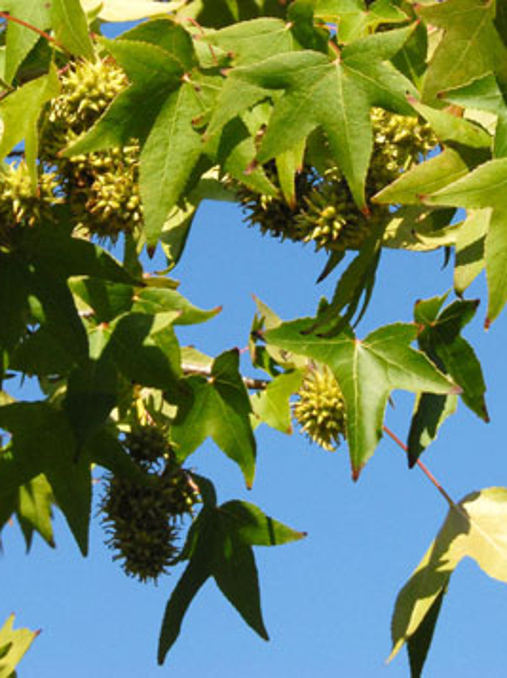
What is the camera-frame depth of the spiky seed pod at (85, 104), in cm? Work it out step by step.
Edges: (113, 61), (43, 145)
Real size across the view: about 24.0 cm
Size in the image = sqrt((113 - 43)^2 + (145 - 61)^2) = 109 px
Focal length: about 1280 px
Depth = focal length * real size / size in the image = 1280 * 24.0 / 109 = 281.8 cm
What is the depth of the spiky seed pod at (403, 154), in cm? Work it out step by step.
Edges: (375, 108), (375, 194)
Real size across the view: about 19.0 cm
Size in the image = 194 - 108 = 86 px
Depth = focal length * real size / size in the image = 1280 * 19.0 / 86 = 282.8 cm
